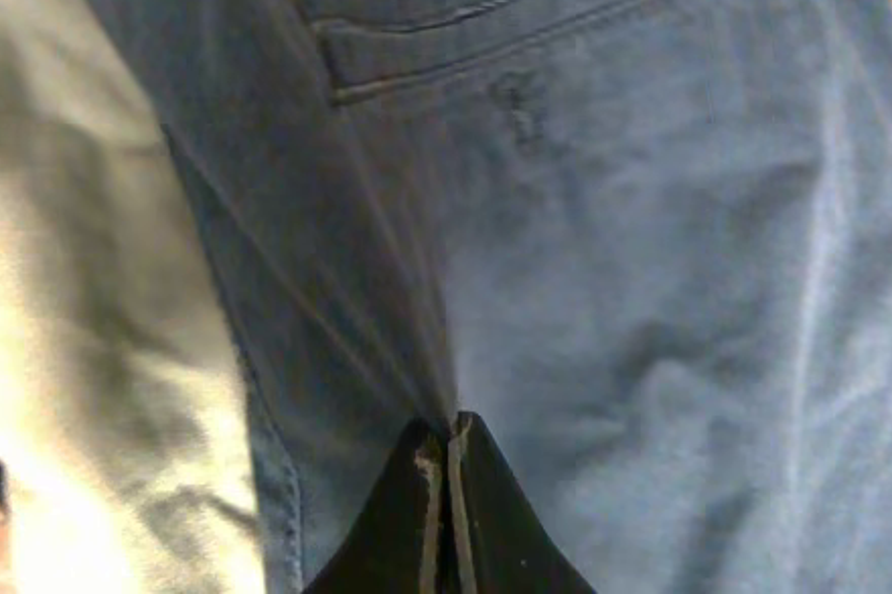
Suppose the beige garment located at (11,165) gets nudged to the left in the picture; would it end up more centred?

no

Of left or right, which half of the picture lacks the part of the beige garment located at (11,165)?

right

